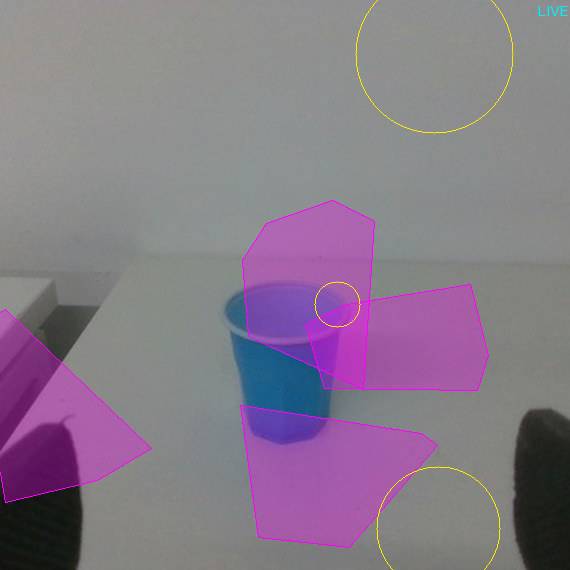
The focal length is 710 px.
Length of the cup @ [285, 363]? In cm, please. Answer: 9.3
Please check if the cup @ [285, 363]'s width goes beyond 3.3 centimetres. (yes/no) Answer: Yes.
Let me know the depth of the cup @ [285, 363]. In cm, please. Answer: 37.2
